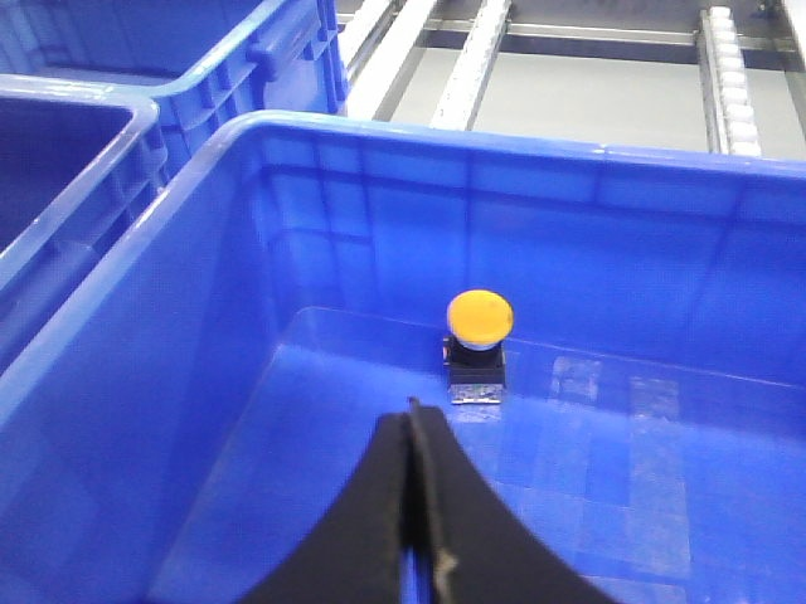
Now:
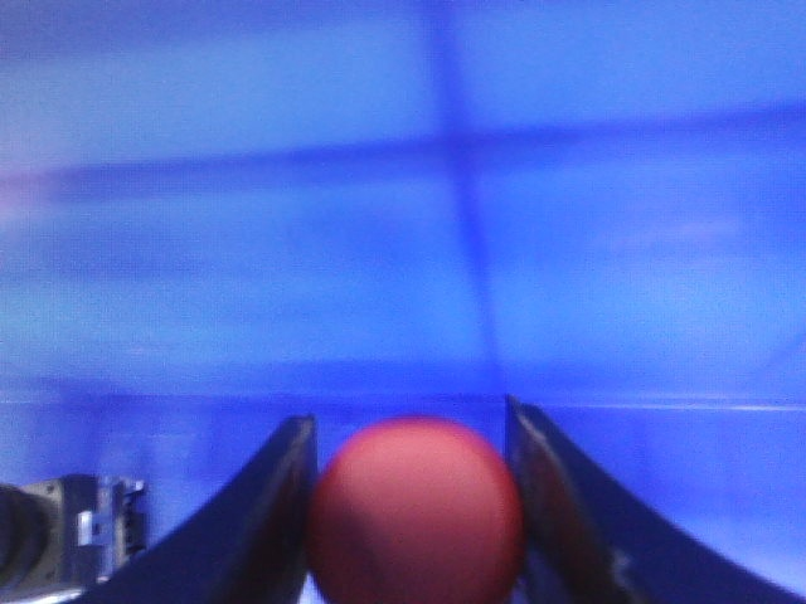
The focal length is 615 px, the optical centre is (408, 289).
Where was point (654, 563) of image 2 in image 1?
on the gripper
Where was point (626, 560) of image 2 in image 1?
on the gripper
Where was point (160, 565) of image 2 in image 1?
on the gripper
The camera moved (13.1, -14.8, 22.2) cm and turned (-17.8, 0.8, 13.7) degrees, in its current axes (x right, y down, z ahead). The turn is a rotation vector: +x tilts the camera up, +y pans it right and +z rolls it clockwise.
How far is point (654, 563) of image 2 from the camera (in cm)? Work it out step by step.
Same point in image 1: it moves with the camera, so can't triangulate
Depth by eye ~ 7.1 cm
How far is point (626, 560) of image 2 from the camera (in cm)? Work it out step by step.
Same point in image 1: it moves with the camera, so can't triangulate
Depth by eye ~ 7.5 cm
